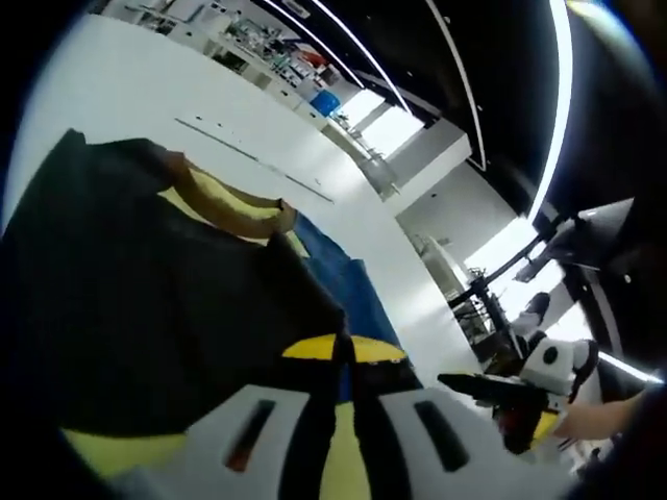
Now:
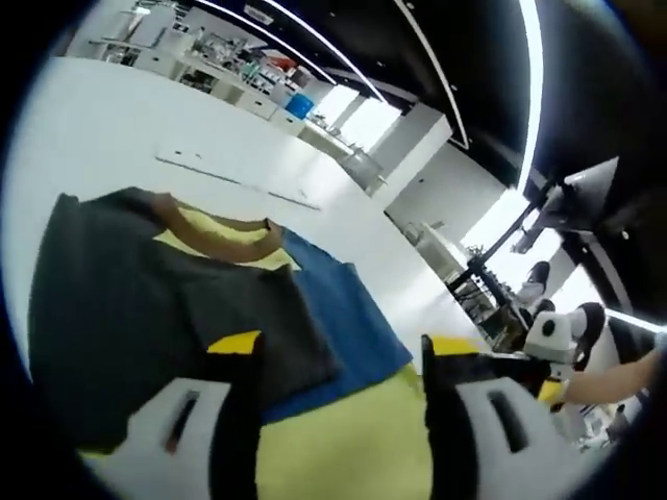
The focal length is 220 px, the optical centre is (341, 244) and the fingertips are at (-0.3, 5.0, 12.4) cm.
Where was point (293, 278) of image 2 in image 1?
[302, 264]
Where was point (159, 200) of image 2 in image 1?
[170, 157]
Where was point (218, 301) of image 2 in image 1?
[213, 272]
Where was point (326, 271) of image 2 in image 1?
[335, 263]
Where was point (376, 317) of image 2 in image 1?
[381, 319]
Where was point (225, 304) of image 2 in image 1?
[219, 277]
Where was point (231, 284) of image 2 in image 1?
[233, 258]
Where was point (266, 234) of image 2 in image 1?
[277, 214]
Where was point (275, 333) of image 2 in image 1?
[274, 320]
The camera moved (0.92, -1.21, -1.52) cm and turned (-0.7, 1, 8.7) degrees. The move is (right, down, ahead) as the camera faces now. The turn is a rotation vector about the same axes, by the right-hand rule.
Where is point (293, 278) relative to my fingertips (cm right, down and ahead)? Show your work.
Match in image 1: (302, 264)
Lens distortion: too large to triangulate
Estimated depth ≈ 19.2 cm
Right of the camera ≈ -4.3 cm
Down from the camera ≈ 3.1 cm
From the fingertips = (right, down, depth) − fingertips = (-4.3, 3.1, 19.2) − (-0.3, 5.0, 12.4) = (-4.0, -1.9, 6.8) cm
Between the fingers? no
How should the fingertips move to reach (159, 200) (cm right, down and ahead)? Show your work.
Match in image 1: (170, 157)
Lens distortion: too large to triangulate
Estimated depth ≈ 13.9 cm
Right of the camera ≈ -15.7 cm
Down from the camera ≈ -3.8 cm
From the fingertips = (right, down, depth) − fingertips = (-15.7, -3.8, 13.9) − (-0.3, 5.0, 12.4) = (-15.4, -8.8, 1.5) cm
Between the fingers? no
